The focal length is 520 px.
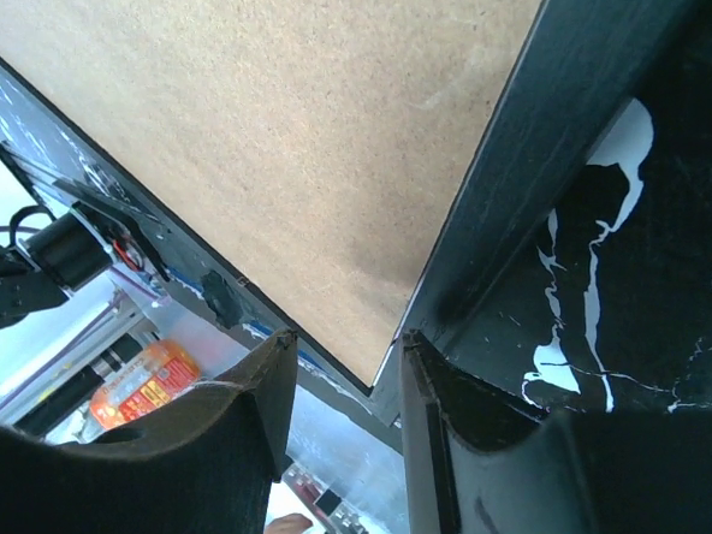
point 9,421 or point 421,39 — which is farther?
point 9,421

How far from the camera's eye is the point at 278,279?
9.15 inches

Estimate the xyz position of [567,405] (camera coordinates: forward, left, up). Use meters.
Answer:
(0.153, -0.063, -0.042)

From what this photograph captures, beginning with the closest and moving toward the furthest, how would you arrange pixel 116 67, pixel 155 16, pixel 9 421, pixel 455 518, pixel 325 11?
1. pixel 455 518
2. pixel 325 11
3. pixel 155 16
4. pixel 116 67
5. pixel 9 421

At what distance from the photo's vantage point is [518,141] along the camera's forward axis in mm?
95

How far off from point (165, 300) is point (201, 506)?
1.743 feet

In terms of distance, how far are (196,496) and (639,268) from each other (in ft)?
0.29

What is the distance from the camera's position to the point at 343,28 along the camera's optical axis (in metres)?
0.10

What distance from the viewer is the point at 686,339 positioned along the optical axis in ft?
0.34

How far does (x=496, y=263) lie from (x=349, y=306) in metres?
0.08

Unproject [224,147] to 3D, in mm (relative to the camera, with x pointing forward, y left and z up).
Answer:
(181, 45, 41)

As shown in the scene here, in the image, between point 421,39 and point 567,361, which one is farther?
point 567,361

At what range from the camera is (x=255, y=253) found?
229mm

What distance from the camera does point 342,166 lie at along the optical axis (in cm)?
13.9

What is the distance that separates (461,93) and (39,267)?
46.2cm

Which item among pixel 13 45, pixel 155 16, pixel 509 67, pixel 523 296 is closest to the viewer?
pixel 509 67

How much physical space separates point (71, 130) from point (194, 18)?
0.20 metres

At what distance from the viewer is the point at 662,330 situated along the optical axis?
0.352 feet

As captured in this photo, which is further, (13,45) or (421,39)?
(13,45)

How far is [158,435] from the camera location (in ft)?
0.24

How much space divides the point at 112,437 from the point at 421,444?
5.0 centimetres

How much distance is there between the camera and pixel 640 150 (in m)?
0.09

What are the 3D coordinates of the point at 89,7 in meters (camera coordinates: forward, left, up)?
(0.183, 0.092, 0.090)
